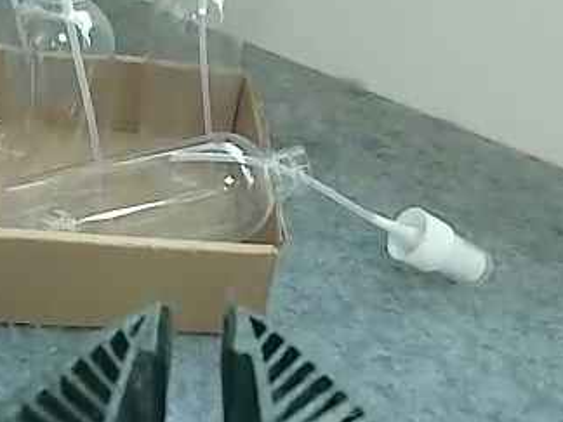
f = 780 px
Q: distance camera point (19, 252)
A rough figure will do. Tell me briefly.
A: Looks like 0.25 metres.
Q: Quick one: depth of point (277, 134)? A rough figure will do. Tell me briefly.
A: The camera is 0.42 metres from point (277, 134).
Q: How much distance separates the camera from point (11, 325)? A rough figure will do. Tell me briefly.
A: 0.27 metres or so.
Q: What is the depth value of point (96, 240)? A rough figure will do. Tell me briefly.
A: The camera is 0.25 metres from point (96, 240).
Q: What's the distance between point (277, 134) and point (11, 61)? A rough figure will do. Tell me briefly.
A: I get 0.15 metres.
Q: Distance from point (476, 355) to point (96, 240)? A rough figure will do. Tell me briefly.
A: They're about 0.15 metres apart.
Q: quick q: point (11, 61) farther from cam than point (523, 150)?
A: No.
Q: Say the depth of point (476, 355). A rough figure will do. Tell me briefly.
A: The camera is 0.31 metres from point (476, 355).
